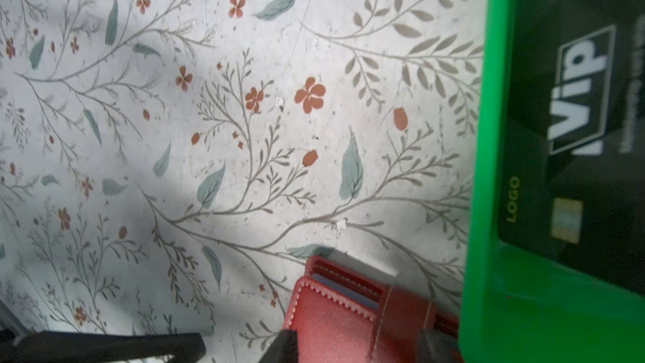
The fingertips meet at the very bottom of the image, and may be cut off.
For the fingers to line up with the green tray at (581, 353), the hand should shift 6.5 centimeters right.
